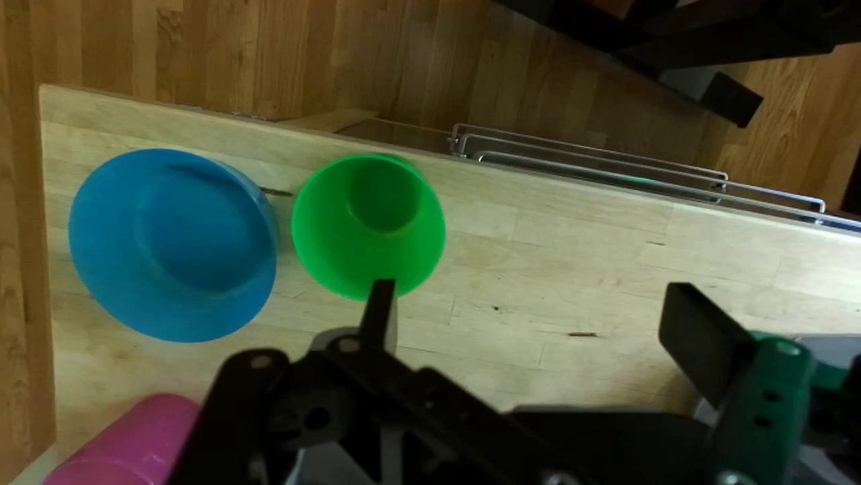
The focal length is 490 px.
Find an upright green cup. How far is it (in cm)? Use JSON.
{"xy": [367, 221], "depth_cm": 32.8}
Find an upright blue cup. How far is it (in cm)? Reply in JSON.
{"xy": [171, 246], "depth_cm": 33.3}
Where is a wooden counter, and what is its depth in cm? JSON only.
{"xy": [572, 228], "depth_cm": 33.2}
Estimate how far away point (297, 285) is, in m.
0.343
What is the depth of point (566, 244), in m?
0.335
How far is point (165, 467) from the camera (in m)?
0.307
